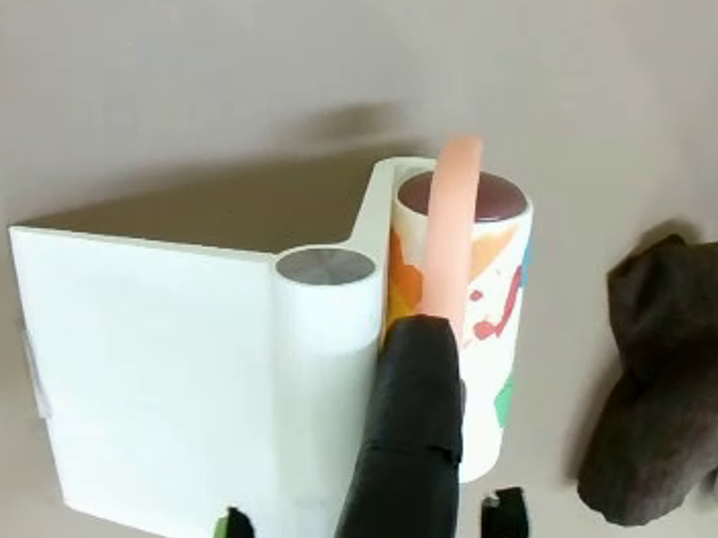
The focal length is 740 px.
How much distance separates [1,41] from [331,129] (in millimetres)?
110

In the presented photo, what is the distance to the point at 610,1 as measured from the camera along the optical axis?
0.951 ft

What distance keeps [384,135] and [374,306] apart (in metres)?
0.11

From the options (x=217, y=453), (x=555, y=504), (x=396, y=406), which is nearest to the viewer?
(x=396, y=406)

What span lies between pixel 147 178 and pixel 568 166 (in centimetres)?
18.0

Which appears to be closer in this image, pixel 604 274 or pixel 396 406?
pixel 396 406

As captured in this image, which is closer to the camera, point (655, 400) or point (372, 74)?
point (372, 74)

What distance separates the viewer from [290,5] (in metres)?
0.22

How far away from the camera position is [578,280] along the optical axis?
0.34 metres

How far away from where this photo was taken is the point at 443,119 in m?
0.27

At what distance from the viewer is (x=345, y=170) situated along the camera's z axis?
251 mm

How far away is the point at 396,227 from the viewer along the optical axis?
0.20m

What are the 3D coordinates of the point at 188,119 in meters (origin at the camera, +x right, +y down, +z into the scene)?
(-0.051, -0.046, 0.216)

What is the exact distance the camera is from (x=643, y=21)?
0.30 metres

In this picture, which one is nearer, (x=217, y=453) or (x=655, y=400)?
(x=217, y=453)

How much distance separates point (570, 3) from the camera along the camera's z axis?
279 mm

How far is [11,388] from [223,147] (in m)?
0.10

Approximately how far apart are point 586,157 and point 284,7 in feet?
0.52

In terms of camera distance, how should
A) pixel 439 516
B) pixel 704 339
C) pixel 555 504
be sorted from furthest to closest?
pixel 555 504 → pixel 704 339 → pixel 439 516

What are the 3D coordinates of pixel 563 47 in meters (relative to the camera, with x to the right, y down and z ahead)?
(0.084, -0.090, 0.285)

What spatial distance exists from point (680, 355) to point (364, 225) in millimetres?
234

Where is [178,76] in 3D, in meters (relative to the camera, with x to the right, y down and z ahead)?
(-0.053, -0.057, 0.209)

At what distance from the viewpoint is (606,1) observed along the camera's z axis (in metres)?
0.29
